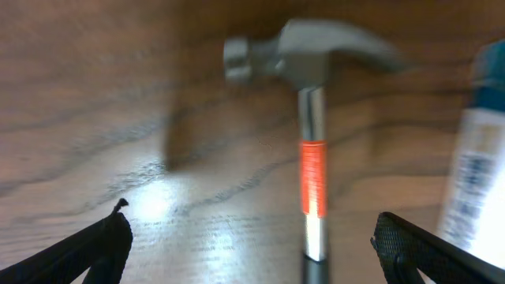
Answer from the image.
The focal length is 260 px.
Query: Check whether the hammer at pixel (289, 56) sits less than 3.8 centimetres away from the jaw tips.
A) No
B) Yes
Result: A)
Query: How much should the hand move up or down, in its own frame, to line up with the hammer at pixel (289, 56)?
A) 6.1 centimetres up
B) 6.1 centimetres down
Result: A)
